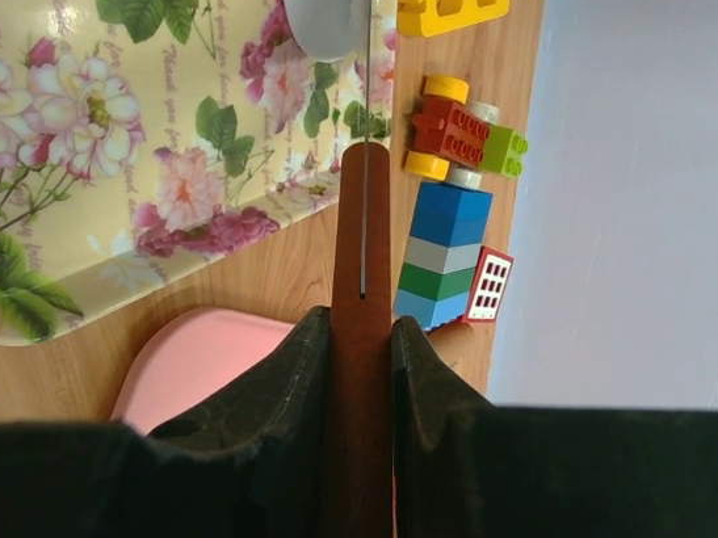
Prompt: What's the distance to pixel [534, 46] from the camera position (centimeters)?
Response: 49.6 cm

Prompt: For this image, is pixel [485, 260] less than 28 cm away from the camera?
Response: No

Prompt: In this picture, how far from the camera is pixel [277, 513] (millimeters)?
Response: 68 mm

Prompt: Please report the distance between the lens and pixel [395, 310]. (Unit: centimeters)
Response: 40.4 cm

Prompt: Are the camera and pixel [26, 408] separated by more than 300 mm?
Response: No

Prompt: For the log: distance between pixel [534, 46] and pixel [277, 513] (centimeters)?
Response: 51.4 cm

